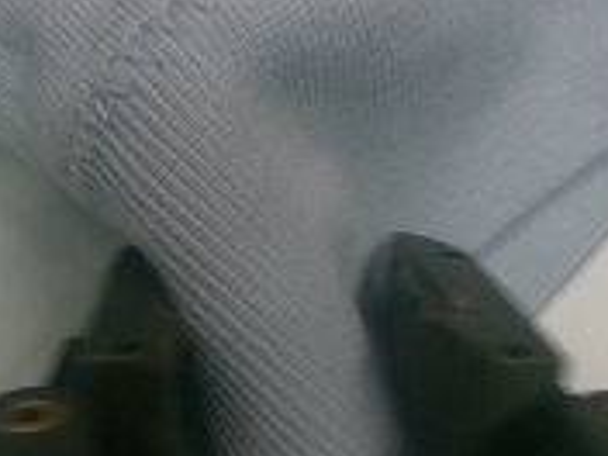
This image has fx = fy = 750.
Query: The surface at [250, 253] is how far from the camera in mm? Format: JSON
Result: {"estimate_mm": 85}
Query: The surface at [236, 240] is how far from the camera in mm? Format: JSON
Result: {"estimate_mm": 85}
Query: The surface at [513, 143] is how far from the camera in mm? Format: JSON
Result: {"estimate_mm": 118}
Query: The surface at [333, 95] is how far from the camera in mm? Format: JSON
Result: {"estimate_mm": 97}
